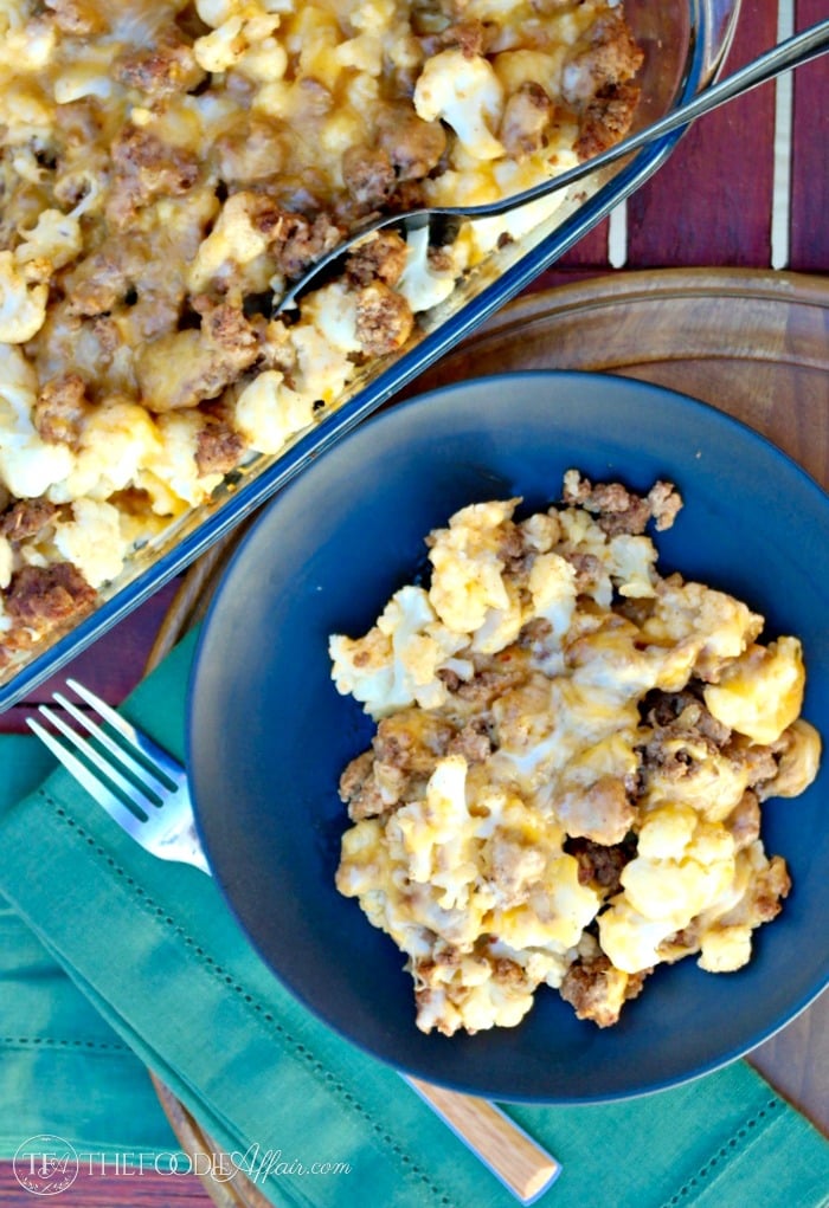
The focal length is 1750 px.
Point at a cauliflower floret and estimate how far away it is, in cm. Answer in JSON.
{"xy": [396, 657], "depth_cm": 47.8}
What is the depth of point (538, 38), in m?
0.434
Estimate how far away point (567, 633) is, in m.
0.469
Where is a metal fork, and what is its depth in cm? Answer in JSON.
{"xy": [126, 775], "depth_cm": 50.8}
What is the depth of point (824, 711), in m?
0.471
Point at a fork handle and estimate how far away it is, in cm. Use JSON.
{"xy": [493, 1139], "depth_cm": 50.1}
